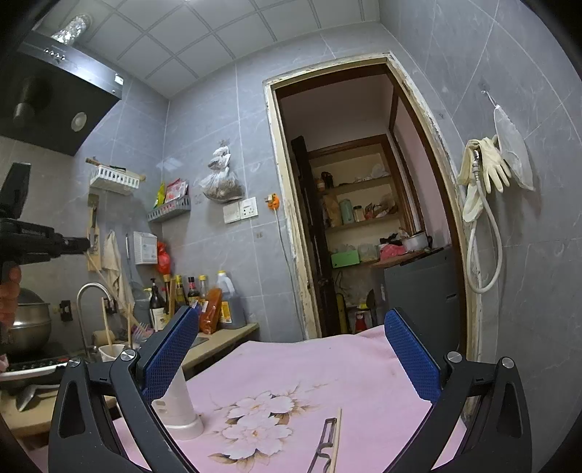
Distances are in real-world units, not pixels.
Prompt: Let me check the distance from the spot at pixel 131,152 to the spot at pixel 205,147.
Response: 452 millimetres

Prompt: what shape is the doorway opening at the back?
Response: tall rectangle

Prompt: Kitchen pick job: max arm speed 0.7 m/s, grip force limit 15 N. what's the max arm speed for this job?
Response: The max arm speed is 0.7 m/s.

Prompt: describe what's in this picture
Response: A grey-tiled kitchen with a pink flowered table covering in front, bottles on a counter to the left, and an open doorway showing shelves in the room behind.

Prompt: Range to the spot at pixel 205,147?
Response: 1095 millimetres

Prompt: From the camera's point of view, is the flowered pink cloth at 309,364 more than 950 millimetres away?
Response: no

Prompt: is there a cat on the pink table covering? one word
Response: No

